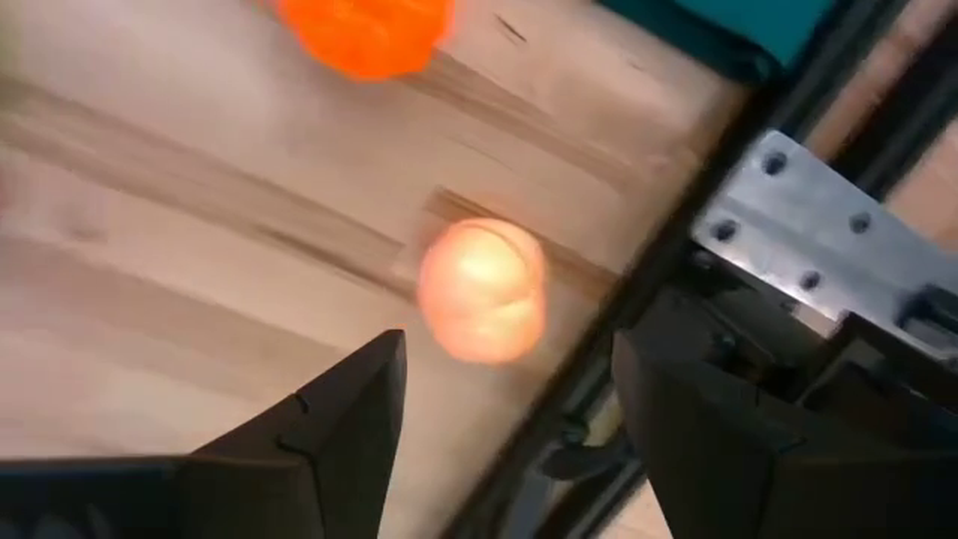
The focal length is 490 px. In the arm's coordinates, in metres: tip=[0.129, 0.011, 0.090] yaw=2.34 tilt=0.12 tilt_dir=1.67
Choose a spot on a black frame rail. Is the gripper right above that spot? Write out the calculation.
Black frame rail: pixel (810, 90)
Spot straight below the gripper: (485, 231)
Error right in the picture ~ 0.123 m
Error up in the picture ~ 0.048 m
Picture right, in the arm's axes = (cos(yaw), sin(yaw)) = (cos(2.34), sin(2.34)) = (-0.696, 0.718)
Picture up, in the arm's axes = (-sin(yaw), cos(yaw)) = (-0.718, -0.696)
Move = error right * picture right + error up * picture up = 0.123 * (-0.696, 0.718) + 0.048 * (-0.718, -0.696) = (-0.120, 0.055) m
Goal = tip + move = (0.129, 0.011) + (-0.120, 0.055) = (0.009, 0.066) m
Length of the move = sqrt((-0.120)**2 + 0.055**2) = 0.132 m
Lined up (within 0.02 m)? 0.132 >= 0.02, so no
